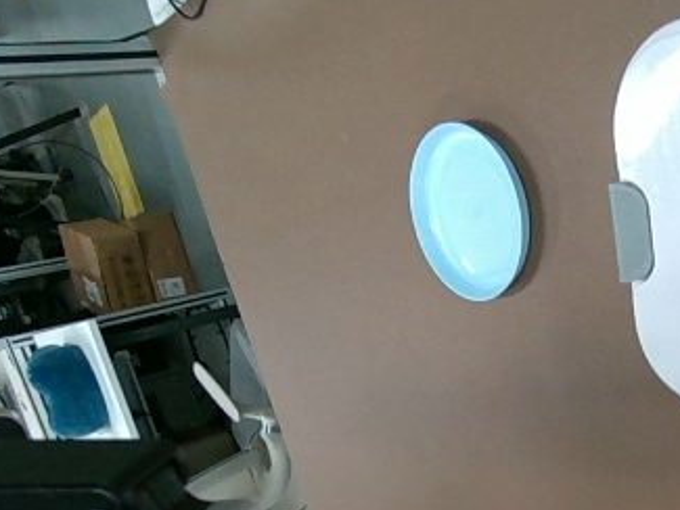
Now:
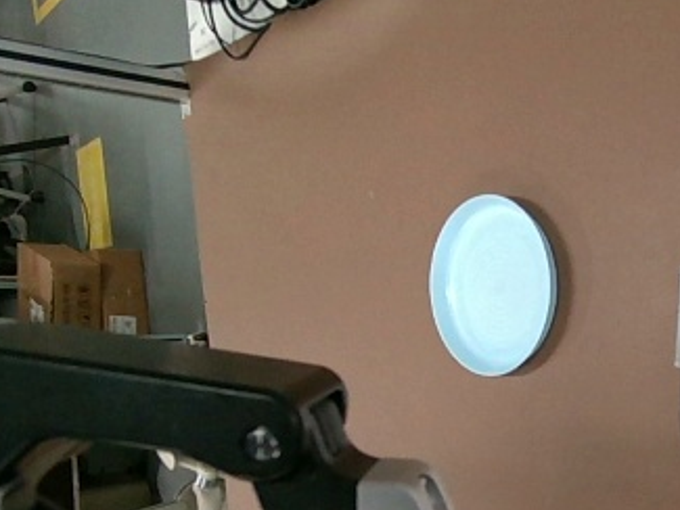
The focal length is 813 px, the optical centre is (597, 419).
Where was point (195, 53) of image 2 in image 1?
[155, 17]
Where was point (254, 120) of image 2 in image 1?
[224, 78]
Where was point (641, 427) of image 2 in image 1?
[627, 329]
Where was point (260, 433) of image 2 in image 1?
out of view
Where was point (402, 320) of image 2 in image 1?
[398, 257]
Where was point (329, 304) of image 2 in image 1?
[331, 250]
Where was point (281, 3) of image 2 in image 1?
out of view
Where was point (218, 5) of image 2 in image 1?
out of view
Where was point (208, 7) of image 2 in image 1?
out of view
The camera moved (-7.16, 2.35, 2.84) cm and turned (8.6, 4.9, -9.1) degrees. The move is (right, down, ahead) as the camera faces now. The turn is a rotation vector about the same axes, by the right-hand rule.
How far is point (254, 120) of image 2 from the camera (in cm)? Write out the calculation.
In image 1: (224, 78)
Lens distortion: small
Without the rotation = (224, 78) rotated by (-8.6, -4.9, 9.1) degrees = (210, 145)
Disparity in x = 210 − 254 = -44 px
Pixels from centre = 210 − 597 = -387 px
Depth = (focal length × move right − pixels from centre × move ahead) ÷ disparity = (813 × (-7.16) − (-387) × 2.84) ÷ (-44) = (-5821.08 − (-1099.08)) ÷ (-44) = -4722 ÷ (-44) = 107.3 cm
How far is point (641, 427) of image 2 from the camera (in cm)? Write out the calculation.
In image 1: (627, 329)
Lens distortion: small
Without the rotation = (627, 329) rotated by (-8.6, -4.9, 9.1) degrees = (562, 451)
Disparity in x = 562 − 641 = -79 px
Pixels from centre = 562 − 597 = -35 px
Depth = (focal length × move right − pixels from centre × move ahead) ÷ disparity = (813 × (-7.16) − (-35) × 2.84) ÷ (-79) = (-5821.08 − (-99.4)) ÷ (-79) = -5721.68 ÷ (-79) = 72.4 cm
